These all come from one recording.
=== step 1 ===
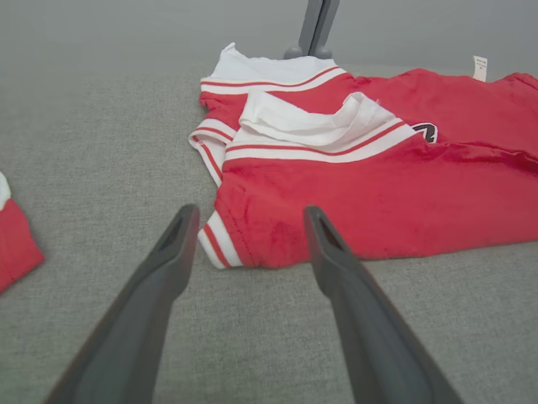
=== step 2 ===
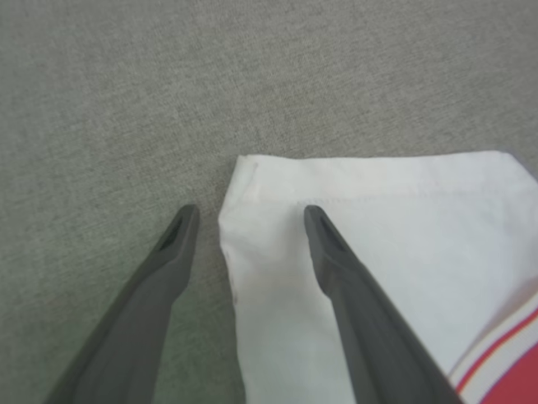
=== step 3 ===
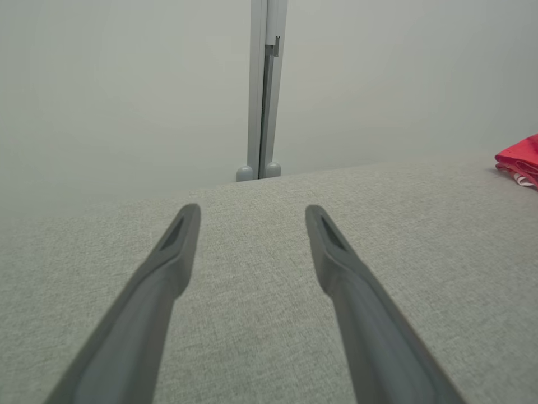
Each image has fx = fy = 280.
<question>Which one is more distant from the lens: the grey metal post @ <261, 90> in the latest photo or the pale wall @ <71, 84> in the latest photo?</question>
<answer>the grey metal post</answer>
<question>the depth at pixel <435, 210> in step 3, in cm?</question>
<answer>27.3 centimeters</answer>
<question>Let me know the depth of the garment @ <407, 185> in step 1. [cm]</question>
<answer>21.0 centimeters</answer>
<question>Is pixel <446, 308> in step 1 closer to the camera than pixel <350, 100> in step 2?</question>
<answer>nope</answer>
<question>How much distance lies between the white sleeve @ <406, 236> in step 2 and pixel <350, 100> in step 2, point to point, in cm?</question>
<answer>6.1 centimeters</answer>
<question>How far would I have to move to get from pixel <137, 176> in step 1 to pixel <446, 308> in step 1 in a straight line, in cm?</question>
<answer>22.2 centimeters</answer>
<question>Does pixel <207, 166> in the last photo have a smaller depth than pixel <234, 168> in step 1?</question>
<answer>nope</answer>
